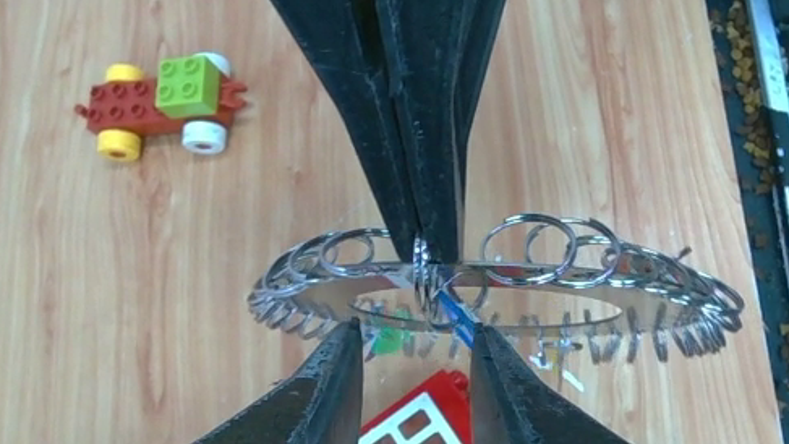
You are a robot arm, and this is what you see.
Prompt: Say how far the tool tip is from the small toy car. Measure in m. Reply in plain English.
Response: Approximately 0.34 meters.

